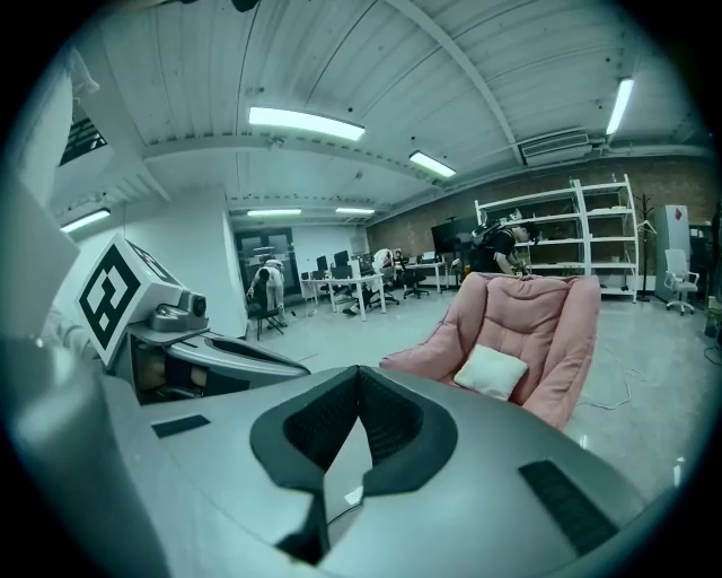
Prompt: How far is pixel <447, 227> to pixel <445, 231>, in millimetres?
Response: Approx. 123 mm.

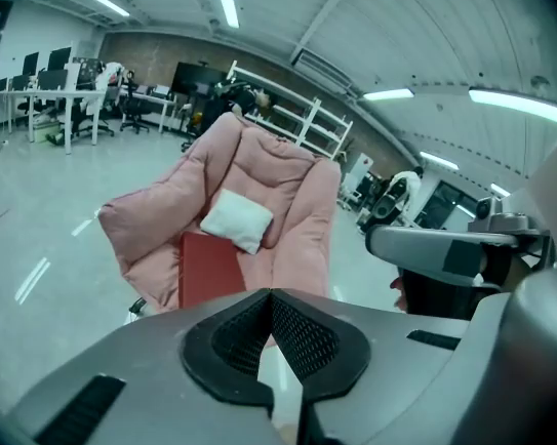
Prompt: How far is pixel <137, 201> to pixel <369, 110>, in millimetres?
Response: Approx. 5168 mm.

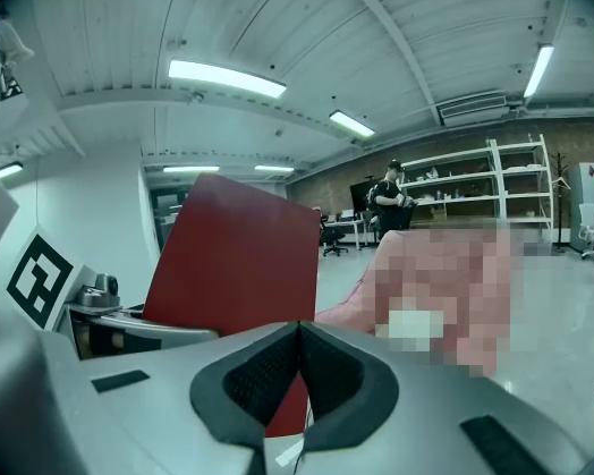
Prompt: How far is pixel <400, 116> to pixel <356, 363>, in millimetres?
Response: Approx. 4186 mm.

